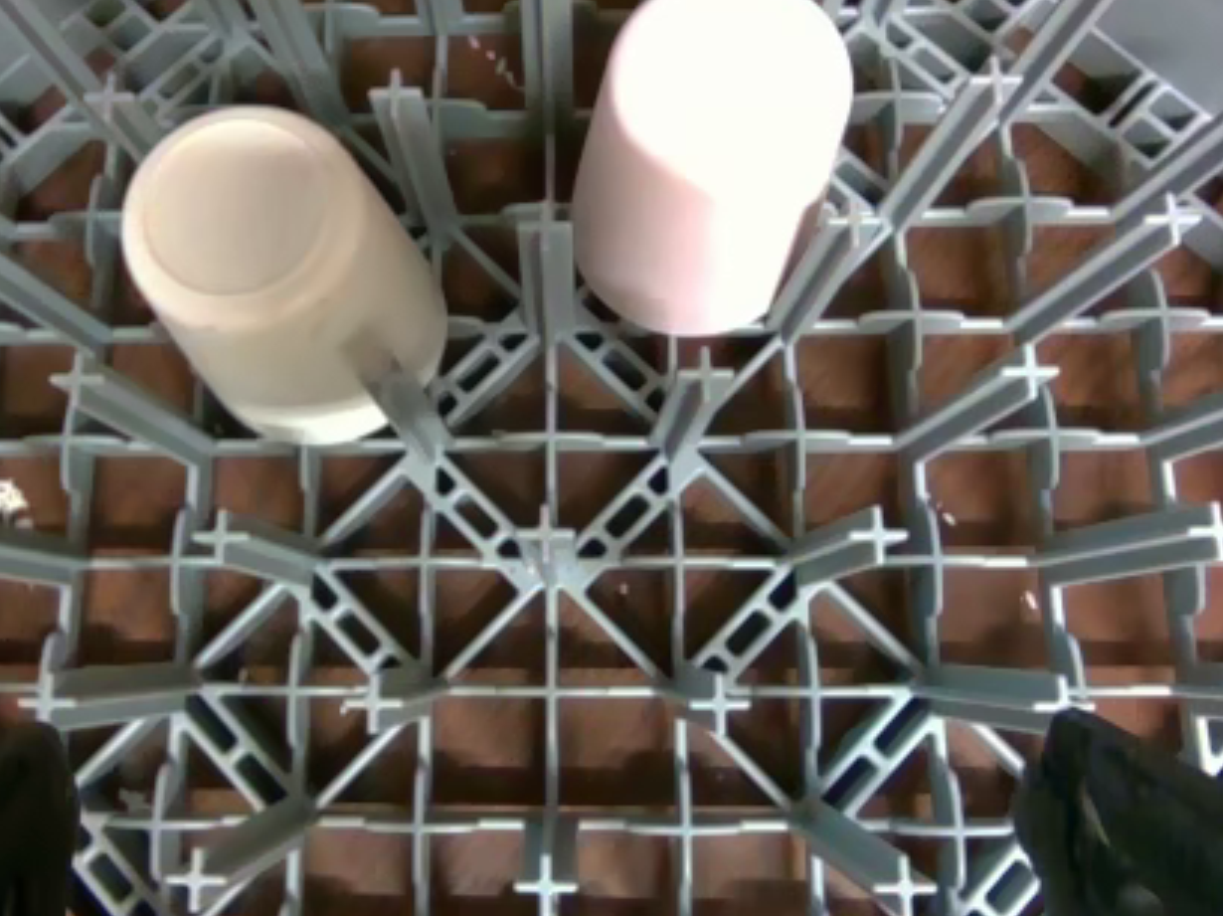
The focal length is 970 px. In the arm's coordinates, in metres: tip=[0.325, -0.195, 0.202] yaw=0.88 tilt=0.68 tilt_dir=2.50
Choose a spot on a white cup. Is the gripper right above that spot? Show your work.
White cup: pixel (281, 273)
Where the gripper would land: (564, 731)
Gap right in the picture ≈ -0.061 m
Gap up in the picture ≈ 0.102 m
Picture right, in the arm's axes = (cos(yaw), sin(yaw)) = (cos(0.88), sin(0.88)) = (0.637, 0.771)
Picture up, in the arm's axes = (-sin(yaw), cos(yaw)) = (-0.771, 0.637)
Move = gap right · picture right + gap up · picture up = -0.061 · (0.637, 0.771) + 0.102 · (-0.771, 0.637) = (-0.117, 0.018) m
Target = tip + move = (0.325, -0.195) + (-0.117, 0.018) = (0.208, -0.177) m
Distance to move = √((-0.117)² + 0.018²) = 0.118 m
Lined up (within 0.02 m)? 0.118 ≥ 0.02, so no
